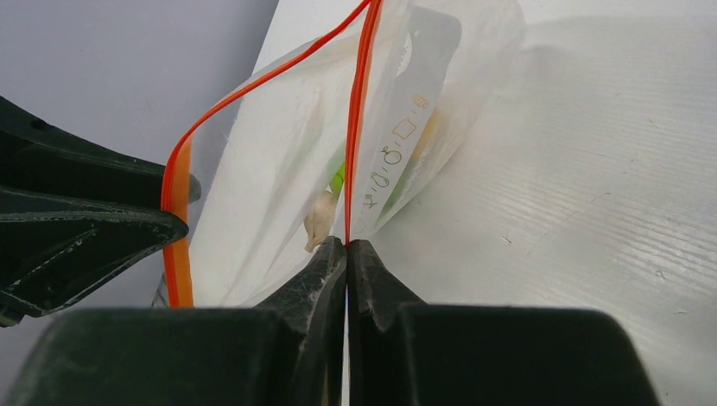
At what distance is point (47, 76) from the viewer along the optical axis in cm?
48.7

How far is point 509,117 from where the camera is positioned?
30.9 centimetres

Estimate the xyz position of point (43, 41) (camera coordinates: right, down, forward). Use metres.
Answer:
(-0.411, -0.211, 0.474)

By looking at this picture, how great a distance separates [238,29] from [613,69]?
1.843 feet

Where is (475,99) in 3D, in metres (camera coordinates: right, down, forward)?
(0.104, -0.092, 0.332)

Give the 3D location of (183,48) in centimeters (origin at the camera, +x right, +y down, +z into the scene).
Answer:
(-27.7, -24.4, 58.0)

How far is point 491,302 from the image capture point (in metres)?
0.288

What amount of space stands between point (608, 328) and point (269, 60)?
630 millimetres

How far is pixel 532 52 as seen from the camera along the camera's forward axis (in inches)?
12.07

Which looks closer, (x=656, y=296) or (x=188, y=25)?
(x=656, y=296)

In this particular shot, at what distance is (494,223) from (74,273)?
0.277 meters

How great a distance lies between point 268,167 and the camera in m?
0.535

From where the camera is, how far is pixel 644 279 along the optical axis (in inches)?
9.04

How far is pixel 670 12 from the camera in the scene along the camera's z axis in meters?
0.248

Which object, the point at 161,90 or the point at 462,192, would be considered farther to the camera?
the point at 161,90

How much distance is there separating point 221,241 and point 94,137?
0.240 meters

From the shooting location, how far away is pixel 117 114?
0.552 m

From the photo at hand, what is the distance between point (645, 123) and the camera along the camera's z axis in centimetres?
24.5

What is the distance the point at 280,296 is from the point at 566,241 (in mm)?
241

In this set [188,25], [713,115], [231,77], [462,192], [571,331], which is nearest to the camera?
[571,331]

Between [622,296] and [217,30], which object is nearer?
[622,296]

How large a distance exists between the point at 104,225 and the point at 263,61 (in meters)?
0.499

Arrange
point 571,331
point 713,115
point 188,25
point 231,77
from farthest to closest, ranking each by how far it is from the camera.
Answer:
point 231,77 → point 188,25 → point 713,115 → point 571,331
